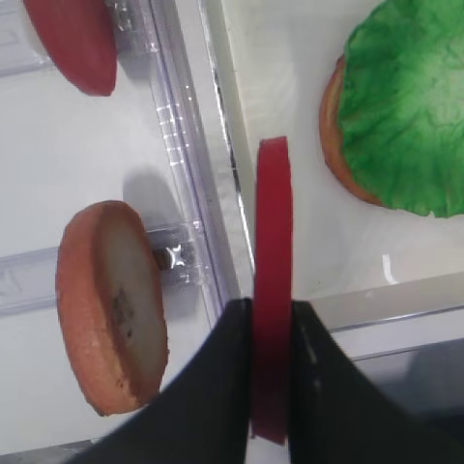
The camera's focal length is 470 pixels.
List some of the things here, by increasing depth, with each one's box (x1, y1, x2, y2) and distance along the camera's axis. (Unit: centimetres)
brown toy bun: [56, 201, 168, 416]; 18.4 cm
brown toy bun: [319, 56, 382, 206]; 24.5 cm

